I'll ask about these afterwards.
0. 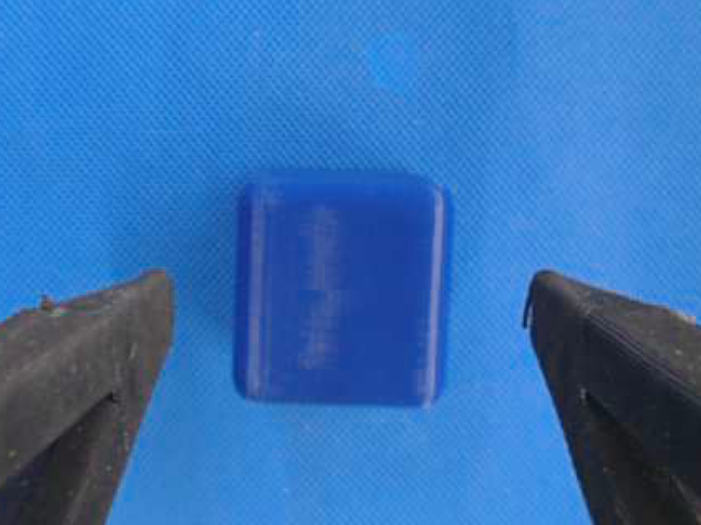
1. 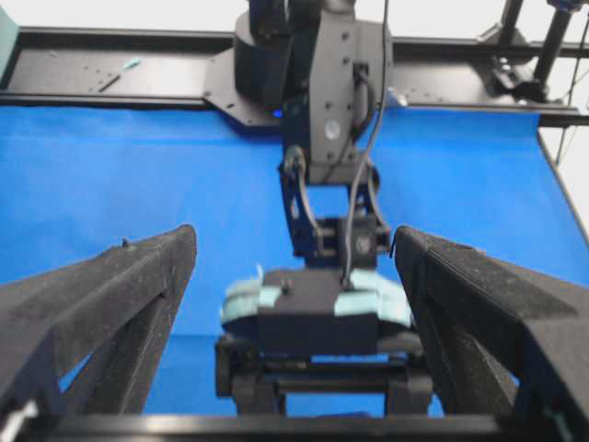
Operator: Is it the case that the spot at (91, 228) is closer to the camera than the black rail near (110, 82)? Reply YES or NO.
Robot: YES
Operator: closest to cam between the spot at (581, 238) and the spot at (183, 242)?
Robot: It looks like the spot at (183, 242) is nearer.
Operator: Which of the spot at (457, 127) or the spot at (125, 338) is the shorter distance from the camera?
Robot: The spot at (125, 338), by the look of it.
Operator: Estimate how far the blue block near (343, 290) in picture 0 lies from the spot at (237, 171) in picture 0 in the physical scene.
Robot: Roughly 5.0 cm.
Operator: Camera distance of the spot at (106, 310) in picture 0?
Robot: 13.8 cm, roughly.
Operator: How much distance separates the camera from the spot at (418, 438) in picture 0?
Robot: It's about 22.4 cm away.
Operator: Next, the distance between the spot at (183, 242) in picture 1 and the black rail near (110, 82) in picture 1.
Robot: Somewhere around 66.6 cm.
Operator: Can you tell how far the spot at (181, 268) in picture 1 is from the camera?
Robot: Somewhere near 15.4 cm.
